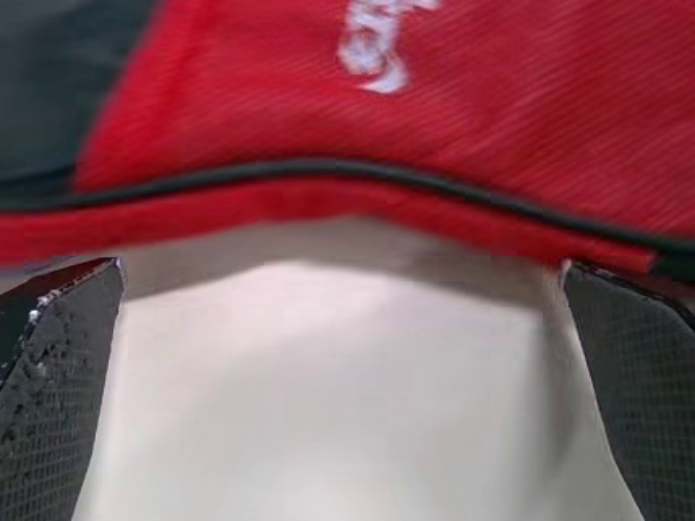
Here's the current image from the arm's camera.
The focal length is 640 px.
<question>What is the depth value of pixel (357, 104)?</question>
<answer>Approximately 106 mm.</answer>
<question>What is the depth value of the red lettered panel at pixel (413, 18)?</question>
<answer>Approximately 112 mm.</answer>
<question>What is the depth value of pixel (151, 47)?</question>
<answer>Approximately 105 mm.</answer>
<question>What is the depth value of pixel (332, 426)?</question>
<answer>Approximately 105 mm.</answer>
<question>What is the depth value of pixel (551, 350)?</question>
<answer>Approximately 113 mm.</answer>
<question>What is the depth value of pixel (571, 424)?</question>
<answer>Approximately 109 mm.</answer>
